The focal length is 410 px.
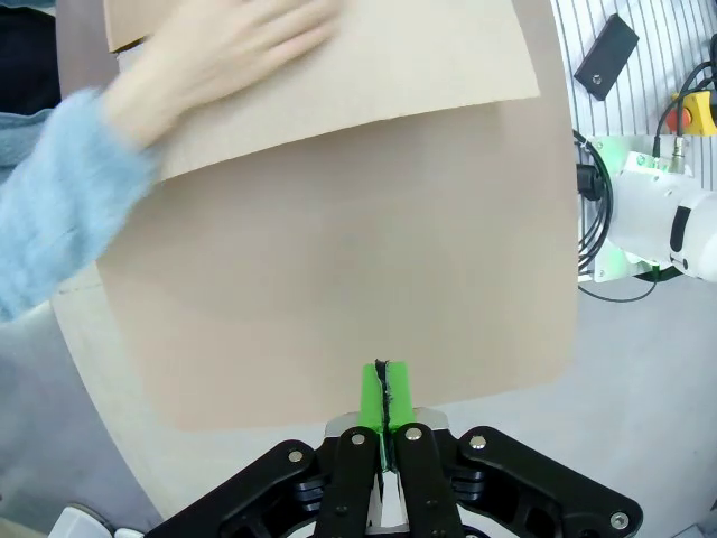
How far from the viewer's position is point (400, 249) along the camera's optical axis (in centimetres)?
44.1

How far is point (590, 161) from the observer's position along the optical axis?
0.529 metres

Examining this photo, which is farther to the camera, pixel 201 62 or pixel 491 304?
pixel 491 304

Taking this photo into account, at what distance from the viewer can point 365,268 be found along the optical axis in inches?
17.64

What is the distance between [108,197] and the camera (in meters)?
0.262

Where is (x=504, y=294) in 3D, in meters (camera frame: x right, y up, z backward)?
(0.175, -0.024, -0.459)

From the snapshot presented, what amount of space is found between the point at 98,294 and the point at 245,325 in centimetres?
129.7

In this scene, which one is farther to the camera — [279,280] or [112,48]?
[279,280]

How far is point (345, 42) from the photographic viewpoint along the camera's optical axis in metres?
0.269

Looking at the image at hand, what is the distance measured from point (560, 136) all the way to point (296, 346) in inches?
15.58

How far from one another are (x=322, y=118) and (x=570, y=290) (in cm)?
36.7

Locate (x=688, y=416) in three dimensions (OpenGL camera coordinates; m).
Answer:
(1.638, -0.704, -1.431)

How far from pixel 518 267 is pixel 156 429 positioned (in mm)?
1766

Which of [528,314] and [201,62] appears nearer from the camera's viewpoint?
[201,62]

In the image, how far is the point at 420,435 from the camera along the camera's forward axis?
105 millimetres

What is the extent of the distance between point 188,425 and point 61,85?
0.496 m

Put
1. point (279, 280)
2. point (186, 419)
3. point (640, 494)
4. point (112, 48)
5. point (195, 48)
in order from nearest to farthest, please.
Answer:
point (195, 48)
point (112, 48)
point (279, 280)
point (186, 419)
point (640, 494)

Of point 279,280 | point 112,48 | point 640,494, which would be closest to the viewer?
point 112,48

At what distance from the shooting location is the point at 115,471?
5.707ft

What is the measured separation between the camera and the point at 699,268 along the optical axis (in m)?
0.365

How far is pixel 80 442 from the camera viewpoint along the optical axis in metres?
1.682

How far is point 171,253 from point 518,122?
0.418 metres

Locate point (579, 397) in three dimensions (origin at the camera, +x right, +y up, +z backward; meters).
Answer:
(0.861, -0.477, -1.359)
